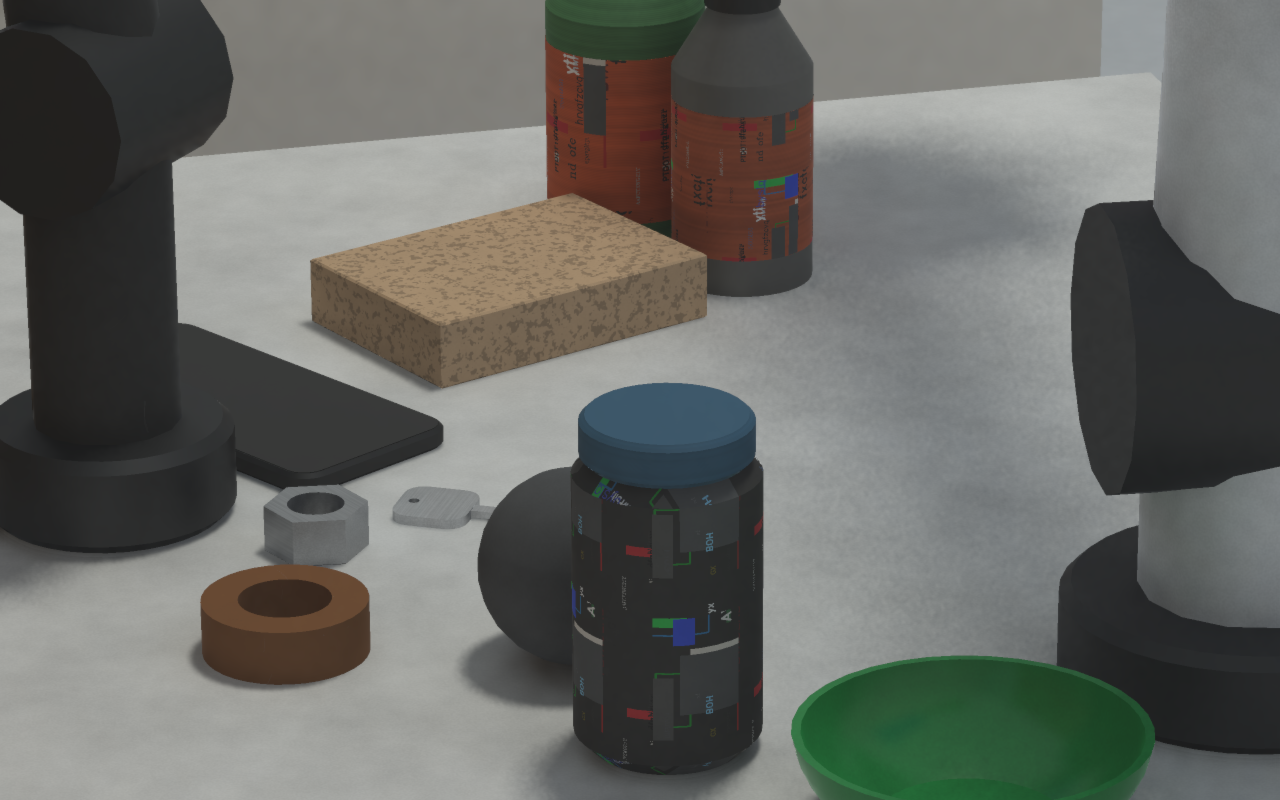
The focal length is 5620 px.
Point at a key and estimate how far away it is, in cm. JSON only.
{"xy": [439, 508], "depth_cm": 201.3}
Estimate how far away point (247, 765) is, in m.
1.825
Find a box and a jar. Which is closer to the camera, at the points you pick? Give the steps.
Box: pixel (508, 289), depth ≈ 215.3 cm
Jar: pixel (667, 578), depth ≈ 178.4 cm
Comparison: 178.4 < 215.3
Closer to the camera: jar
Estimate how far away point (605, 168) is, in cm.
224.5
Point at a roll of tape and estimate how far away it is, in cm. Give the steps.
Position in the image: (285, 624)
Edge pixels: (201, 626), (369, 622)
Size in pixels = √((369 - 201)² + (626 - 622)²) = 168 px
Physical size ≈ 5.6 cm
Distance = focal length · physical size / size in pixels = 5620 · 5.6 / 168 = 187.3 cm
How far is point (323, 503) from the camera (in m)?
1.994
